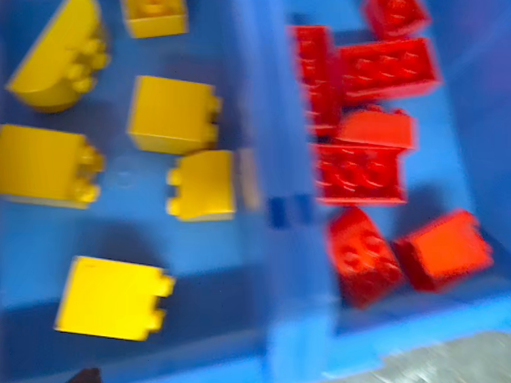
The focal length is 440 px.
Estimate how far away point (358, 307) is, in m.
0.240
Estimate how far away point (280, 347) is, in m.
0.172
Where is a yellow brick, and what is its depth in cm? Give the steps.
Position in the image: (44, 165)
Endpoints: (40, 203), (50, 130)
Span in pixels = √((50 − 40)² + (203 − 130)²) = 74 px
Physical span ≈ 3.4 cm
Depth = focal length × physical span / span in pixels = 440 × 3.4 / 74 = 20.2 cm
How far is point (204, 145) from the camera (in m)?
0.246
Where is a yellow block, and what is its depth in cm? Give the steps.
Position in the image: (114, 291)
Endpoints: (64, 292), (156, 306)
Span in pixels = √((156 − 64)² + (306 − 292)²) = 93 px
Physical span ≈ 4.2 cm
Depth = focal length × physical span / span in pixels = 440 × 4.2 / 93 = 19.9 cm
